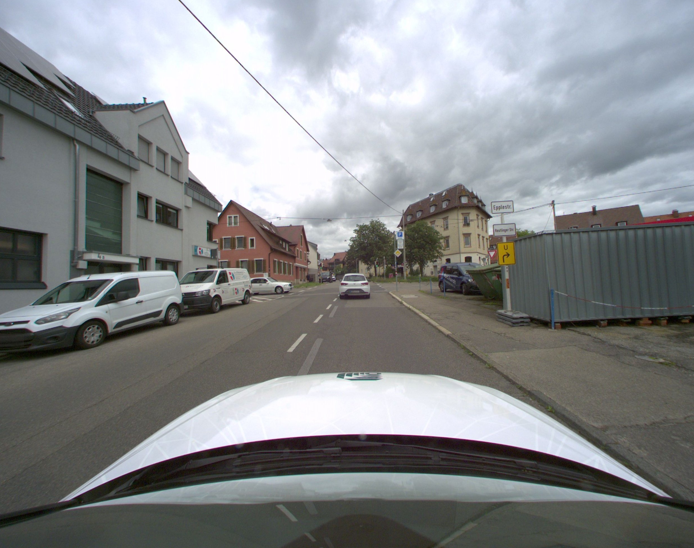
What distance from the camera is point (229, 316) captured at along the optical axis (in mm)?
10454

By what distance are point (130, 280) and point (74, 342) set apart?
2.20 m

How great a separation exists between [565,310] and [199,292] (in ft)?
39.7

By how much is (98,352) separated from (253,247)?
27.3 meters

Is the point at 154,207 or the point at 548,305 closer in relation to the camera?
the point at 548,305

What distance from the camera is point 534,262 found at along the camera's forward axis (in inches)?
251

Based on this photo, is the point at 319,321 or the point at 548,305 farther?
the point at 319,321

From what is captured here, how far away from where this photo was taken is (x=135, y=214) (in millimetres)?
12831

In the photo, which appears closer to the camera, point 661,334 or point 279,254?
point 661,334

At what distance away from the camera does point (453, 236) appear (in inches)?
1722

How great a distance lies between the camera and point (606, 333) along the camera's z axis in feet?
17.4

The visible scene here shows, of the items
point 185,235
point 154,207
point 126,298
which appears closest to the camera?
point 126,298

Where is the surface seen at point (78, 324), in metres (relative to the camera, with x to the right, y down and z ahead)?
(-5.94, 1.10, 6.23)

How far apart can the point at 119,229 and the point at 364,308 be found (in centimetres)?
1150

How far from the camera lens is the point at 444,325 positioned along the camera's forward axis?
23.5 feet

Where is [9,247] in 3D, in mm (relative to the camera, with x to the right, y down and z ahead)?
(-10401, -821, 8702)

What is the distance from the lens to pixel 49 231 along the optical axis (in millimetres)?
9390

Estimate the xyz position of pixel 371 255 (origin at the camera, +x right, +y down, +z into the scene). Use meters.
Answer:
(4.23, -3.06, 45.92)

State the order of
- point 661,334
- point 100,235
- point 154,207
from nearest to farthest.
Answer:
point 661,334 → point 100,235 → point 154,207

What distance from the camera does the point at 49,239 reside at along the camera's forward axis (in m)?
9.45

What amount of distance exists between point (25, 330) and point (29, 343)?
266 mm

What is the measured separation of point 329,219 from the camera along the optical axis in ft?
99.8

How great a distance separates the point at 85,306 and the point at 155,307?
2000 millimetres
